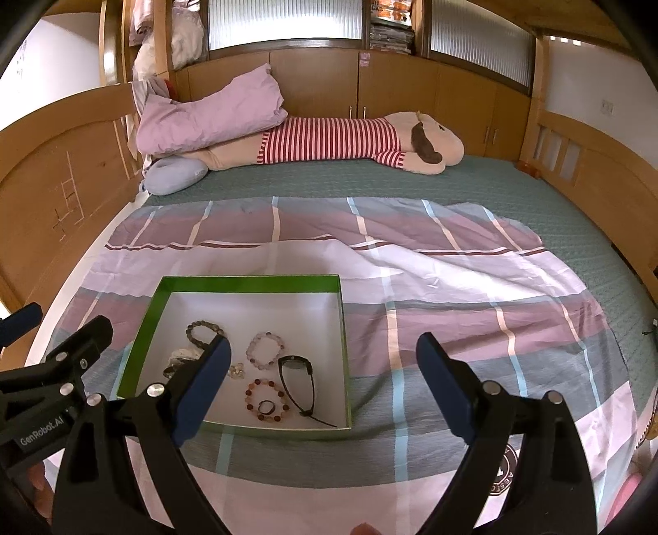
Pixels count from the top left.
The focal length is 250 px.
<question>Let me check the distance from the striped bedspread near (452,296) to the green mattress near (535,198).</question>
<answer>About 85cm.</answer>
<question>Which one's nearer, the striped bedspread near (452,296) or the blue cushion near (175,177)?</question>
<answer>The striped bedspread, by the look of it.</answer>
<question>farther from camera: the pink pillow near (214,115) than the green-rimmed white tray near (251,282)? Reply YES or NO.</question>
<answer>YES</answer>
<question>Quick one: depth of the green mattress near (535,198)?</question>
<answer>Somewhere near 78cm.</answer>
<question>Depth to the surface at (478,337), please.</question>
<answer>34cm, roughly.</answer>
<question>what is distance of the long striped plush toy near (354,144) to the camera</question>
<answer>86cm.</answer>
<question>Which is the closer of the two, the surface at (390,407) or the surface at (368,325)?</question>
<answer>Closer: the surface at (390,407)</answer>
